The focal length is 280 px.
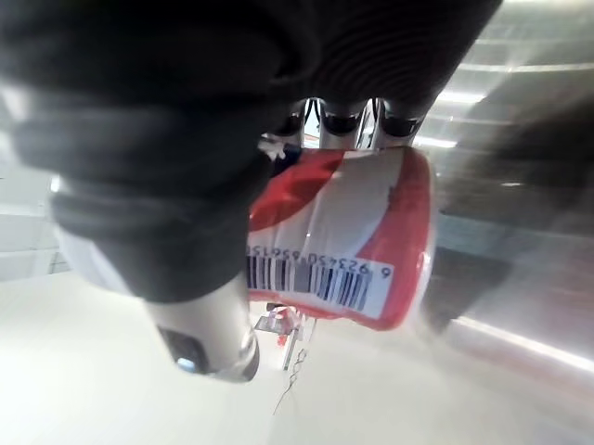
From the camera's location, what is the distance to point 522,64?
234 millimetres

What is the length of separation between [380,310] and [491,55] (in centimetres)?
27.0

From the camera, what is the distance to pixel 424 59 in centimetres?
6.8

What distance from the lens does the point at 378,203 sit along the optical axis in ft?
0.32

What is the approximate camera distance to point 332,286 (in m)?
0.10

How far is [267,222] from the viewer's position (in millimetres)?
101

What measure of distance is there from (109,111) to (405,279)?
0.295 feet

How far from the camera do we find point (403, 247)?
9.3 centimetres

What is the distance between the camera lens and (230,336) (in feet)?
0.28

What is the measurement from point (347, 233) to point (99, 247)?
2.77 inches

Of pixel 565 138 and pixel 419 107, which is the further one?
pixel 565 138

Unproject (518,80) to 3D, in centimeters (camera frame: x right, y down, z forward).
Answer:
(19.5, -13.1, 23.9)

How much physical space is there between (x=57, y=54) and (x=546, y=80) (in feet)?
1.06

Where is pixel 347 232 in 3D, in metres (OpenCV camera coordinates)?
(0.020, -0.001, 0.096)

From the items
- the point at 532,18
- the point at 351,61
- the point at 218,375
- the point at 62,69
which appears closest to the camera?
the point at 62,69

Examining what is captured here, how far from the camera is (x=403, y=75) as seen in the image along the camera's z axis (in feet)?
0.24

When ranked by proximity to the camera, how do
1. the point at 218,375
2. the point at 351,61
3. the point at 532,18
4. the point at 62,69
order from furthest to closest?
the point at 532,18
the point at 218,375
the point at 351,61
the point at 62,69

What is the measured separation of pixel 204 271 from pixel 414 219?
0.07 metres

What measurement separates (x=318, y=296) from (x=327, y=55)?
7.3 centimetres

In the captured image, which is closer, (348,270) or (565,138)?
(348,270)

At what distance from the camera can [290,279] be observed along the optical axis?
0.10 metres

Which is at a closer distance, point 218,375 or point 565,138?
point 218,375

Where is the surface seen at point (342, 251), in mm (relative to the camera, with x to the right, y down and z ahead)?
(18, 6, 96)
